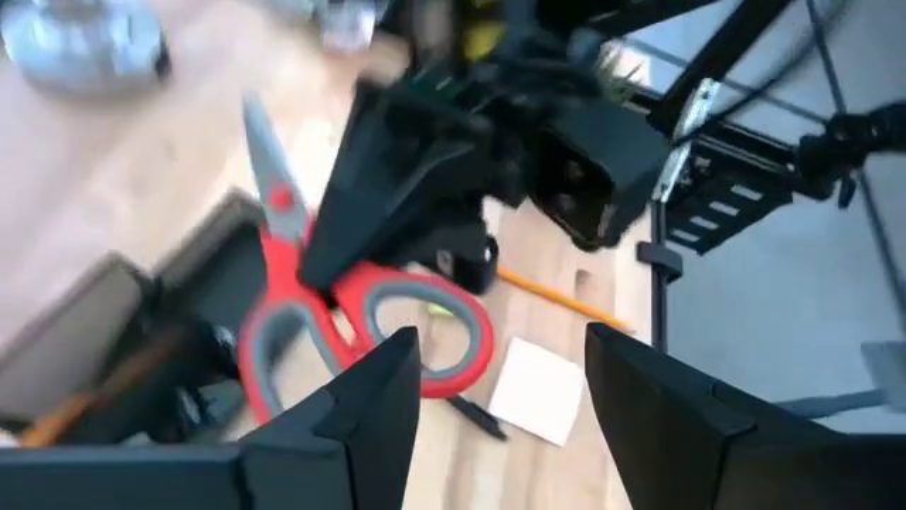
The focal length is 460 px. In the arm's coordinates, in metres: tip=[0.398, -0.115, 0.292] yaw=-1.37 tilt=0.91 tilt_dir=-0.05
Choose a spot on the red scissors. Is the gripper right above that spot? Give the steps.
Red scissors: pixel (290, 305)
Going straight down, the gripper lands at: (358, 464)
Offset right in the picture: about -0.052 m
Offset up in the picture: about 0.027 m
Picture right, in the arm's axes = (cos(yaw), sin(yaw)) = (cos(-1.37), sin(-1.37)) = (0.199, -0.980)
Picture up, in the arm's axes = (-sin(yaw), cos(yaw)) = (0.980, 0.199)
Move = offset right * picture right + offset up * picture up = -0.052 * (0.199, -0.980) + 0.027 * (0.980, 0.199) = (0.016, 0.056) m
New position = tip + move = (0.398, -0.115) + (0.016, 0.056) = (0.414, -0.059) m
Length of the move = sqrt(0.016^2 + 0.056^2) = 0.058 m
Lined up (within 0.02 m)? 0.058 >= 0.02, so no
